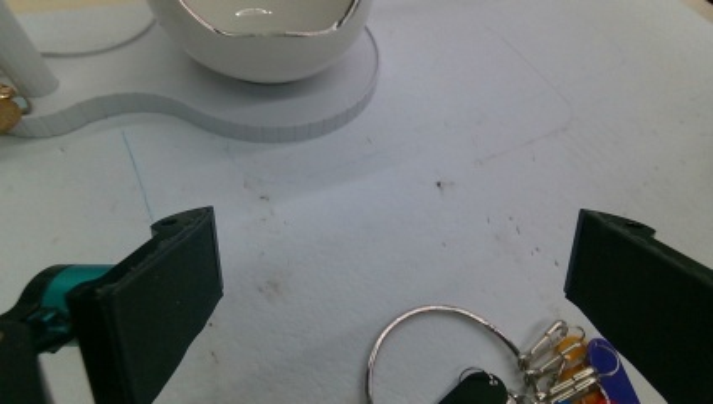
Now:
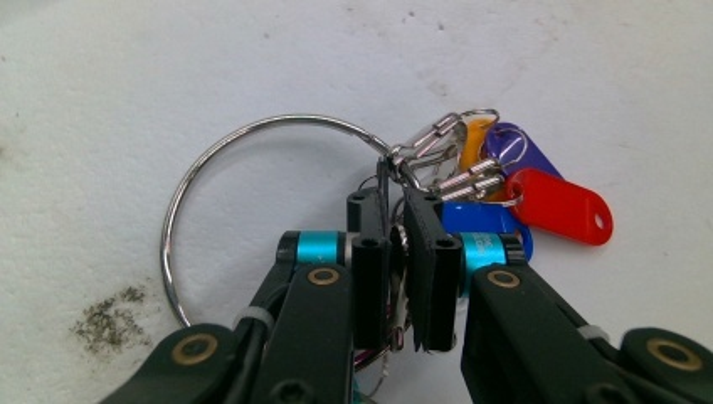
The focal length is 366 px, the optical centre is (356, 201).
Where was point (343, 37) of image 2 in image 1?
[492, 257]
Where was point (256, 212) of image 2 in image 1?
[429, 374]
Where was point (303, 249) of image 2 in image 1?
out of view
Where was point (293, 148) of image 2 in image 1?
[456, 332]
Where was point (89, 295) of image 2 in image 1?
out of view
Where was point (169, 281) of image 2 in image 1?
out of view
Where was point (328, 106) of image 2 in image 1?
[480, 306]
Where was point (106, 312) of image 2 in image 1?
out of view
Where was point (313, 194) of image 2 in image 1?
[468, 370]
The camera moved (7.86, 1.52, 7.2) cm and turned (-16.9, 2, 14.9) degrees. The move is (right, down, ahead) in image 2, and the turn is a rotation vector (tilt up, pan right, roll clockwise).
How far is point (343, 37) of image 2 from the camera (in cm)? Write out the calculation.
Same point in image 1: (492, 257)
Lens distortion: small
Without the rotation = (492, 257) rotated by (16.9, -2, -14.9) degrees = (475, 114)
Disparity in x = 475 − 343 = 132 px
Pixels from centre = 475 − 356 = 119 px
Depth = (focal length × move right − pixels from centre × move ahead) ÷ disparity = (366 × 7.86 − 119 × 7.2) ÷ 132 = (2876.76 − 856.8) ÷ 132 = 2019.96 ÷ 132 = 15.3 cm
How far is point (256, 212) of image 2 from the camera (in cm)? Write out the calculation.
Same point in image 1: (429, 374)
Lens distortion: small
Without the rotation = (429, 374) rotated by (16.9, -2, -14.9) degrees = (436, 235)
Disparity in x = 436 − 256 = 180 px
Pixels from centre = 436 − 356 = 80 px
Depth = (focal length × move right − pixels from centre × move ahead) ÷ disparity = (366 × 7.86 − 80 × 7.2) ÷ 180 = (2876.76 − 576) ÷ 180 = 2300.76 ÷ 180 = 12.8 cm
